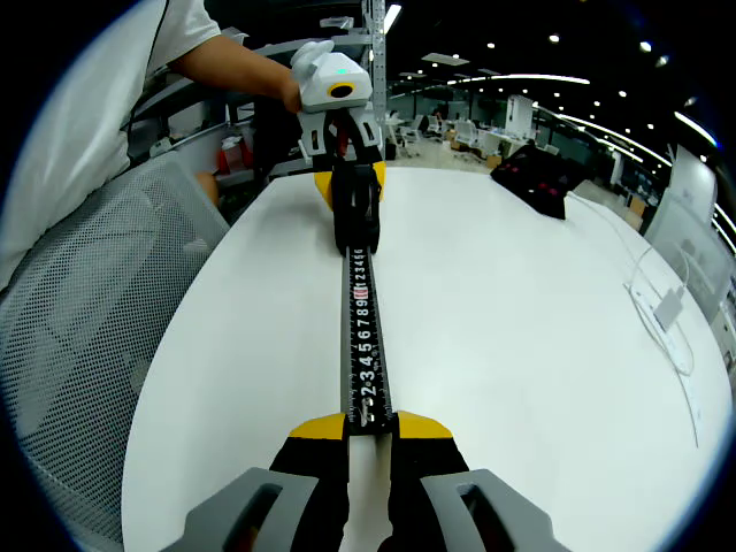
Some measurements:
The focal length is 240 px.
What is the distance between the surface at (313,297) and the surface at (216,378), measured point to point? It comes to 4.1 inches.
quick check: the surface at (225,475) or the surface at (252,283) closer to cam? The surface at (225,475) is in front.
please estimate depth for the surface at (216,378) That's 5.5 inches.
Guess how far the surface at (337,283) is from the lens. That's 8.4 inches.
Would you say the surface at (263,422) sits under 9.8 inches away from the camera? yes
